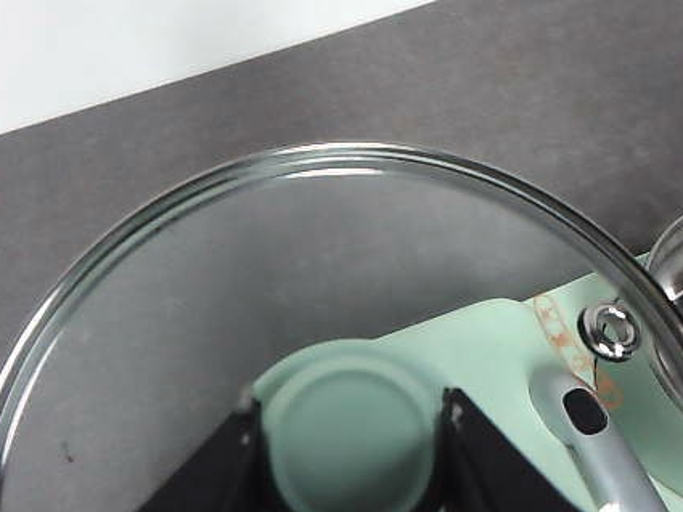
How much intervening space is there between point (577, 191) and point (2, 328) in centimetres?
44.1

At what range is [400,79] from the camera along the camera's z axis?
0.625 meters

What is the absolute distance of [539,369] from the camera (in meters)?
0.381

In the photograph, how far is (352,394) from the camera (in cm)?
11.3

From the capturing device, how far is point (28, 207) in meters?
0.581

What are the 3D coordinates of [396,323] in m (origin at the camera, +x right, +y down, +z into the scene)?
(0.037, 0.045, 0.490)

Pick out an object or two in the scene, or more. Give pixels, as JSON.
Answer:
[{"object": "glass lid", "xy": [148, 341]}]

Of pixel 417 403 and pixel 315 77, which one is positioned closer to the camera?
pixel 417 403

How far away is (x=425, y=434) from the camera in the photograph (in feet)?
0.360

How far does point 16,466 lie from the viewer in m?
0.153

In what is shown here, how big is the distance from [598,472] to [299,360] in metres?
0.267

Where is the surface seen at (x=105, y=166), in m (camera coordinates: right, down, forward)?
(-0.192, -0.073, 0.598)

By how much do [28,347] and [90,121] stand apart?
1.656ft

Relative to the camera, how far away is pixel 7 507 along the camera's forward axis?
150 millimetres

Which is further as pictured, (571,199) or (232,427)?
(571,199)

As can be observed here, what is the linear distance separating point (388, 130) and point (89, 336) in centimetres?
46.2

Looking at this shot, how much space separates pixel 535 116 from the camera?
600 millimetres

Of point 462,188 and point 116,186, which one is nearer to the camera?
point 462,188
